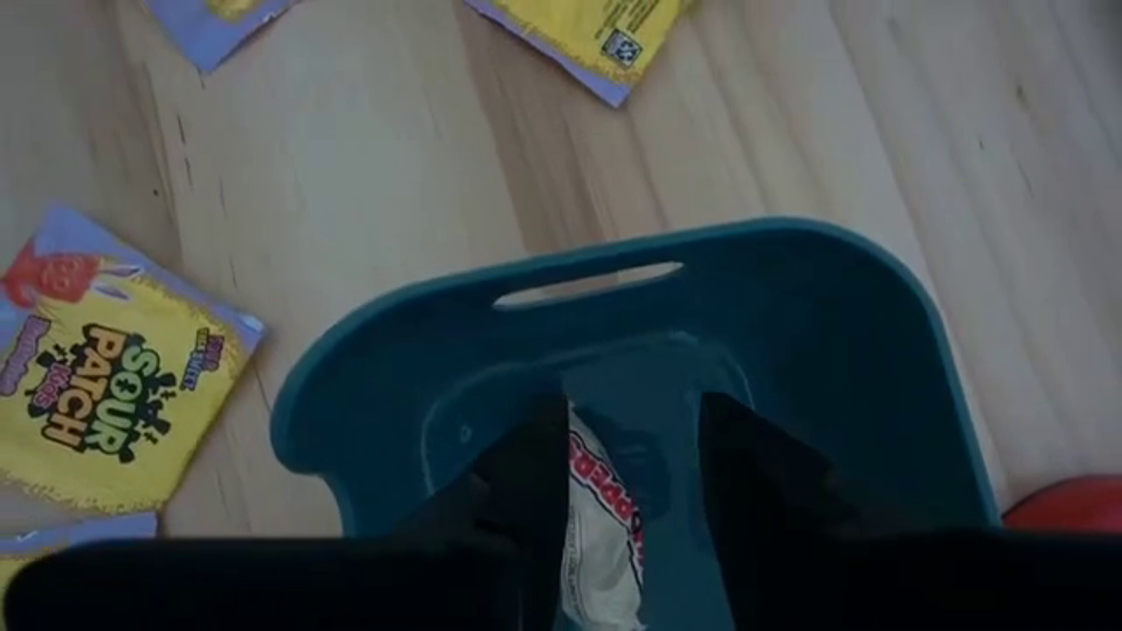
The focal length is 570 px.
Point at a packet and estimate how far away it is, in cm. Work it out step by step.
Location: (127, 351)
Edges: (25, 491), (155, 265)
Size in the image = √((155 − 25)² + (491 − 265)²) = 261 px
True size ≈ 7.7 cm
Distance from the camera = focal length × true size ÷ size in the image = 570 × 7.7 ÷ 261 = 16.8 cm
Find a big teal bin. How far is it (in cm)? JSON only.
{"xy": [789, 321], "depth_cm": 16.4}
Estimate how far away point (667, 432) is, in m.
0.194
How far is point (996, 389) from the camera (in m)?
0.211
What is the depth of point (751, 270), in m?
0.145
